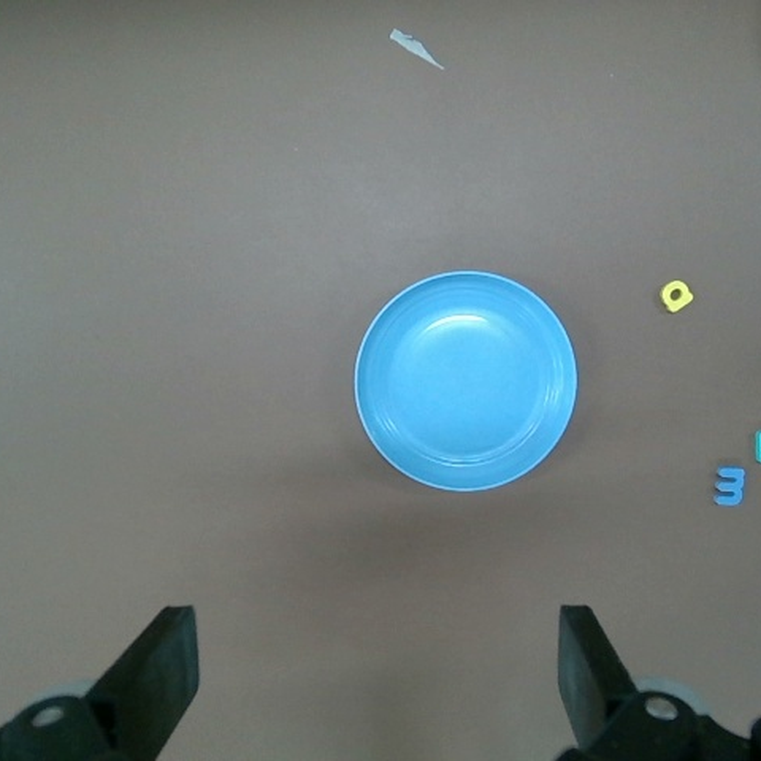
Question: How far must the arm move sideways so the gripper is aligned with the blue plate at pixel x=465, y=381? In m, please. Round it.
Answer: 0.05 meters to the right

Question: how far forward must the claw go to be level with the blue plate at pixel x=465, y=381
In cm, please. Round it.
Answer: about 41 centimeters

